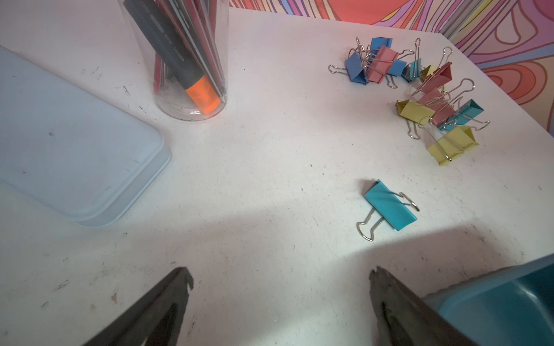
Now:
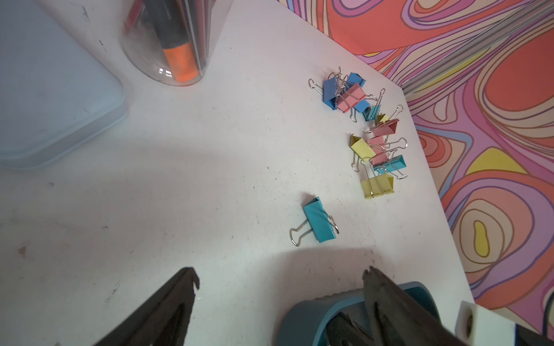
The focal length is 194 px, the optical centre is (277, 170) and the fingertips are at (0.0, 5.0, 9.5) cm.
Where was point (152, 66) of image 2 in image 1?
[182, 110]
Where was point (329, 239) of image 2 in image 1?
[409, 224]
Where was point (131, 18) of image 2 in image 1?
[157, 78]
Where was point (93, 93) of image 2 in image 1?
[138, 145]
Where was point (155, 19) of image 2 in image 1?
[173, 67]
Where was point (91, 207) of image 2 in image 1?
[158, 247]
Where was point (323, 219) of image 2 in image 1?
[394, 201]
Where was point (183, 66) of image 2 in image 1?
[206, 98]
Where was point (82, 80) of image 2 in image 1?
[129, 137]
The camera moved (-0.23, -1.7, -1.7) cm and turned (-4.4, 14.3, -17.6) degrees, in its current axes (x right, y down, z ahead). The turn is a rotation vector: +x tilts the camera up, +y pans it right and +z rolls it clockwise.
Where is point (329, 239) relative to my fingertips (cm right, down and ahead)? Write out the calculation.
Match in image 1: (409, 224)
Lens distortion: small, but non-square pixels can throw off triangulation
Depth ≈ 25.6 cm
Right of the camera ≈ 6.7 cm
Down from the camera ≈ 8.6 cm
Offset = (right, down, depth) - fingertips = (6.7, 8.6, 25.6) - (0.0, 5.0, 9.5) = (6.7, 3.6, 16.1) cm
Between the fingers? no
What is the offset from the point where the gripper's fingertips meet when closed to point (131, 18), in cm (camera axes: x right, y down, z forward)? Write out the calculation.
Match in image 1: (157, 78)
Lens distortion: small, but non-square pixels can throw off triangulation
Depth ≈ 18.7 cm
Right of the camera ≈ -14.2 cm
Down from the camera ≈ -13.7 cm
Offset = (right, down, depth) - fingertips = (-14.2, -13.7, 18.7) - (0.0, 5.0, 9.5) = (-14.2, -18.7, 9.2) cm
Between the fingers? no
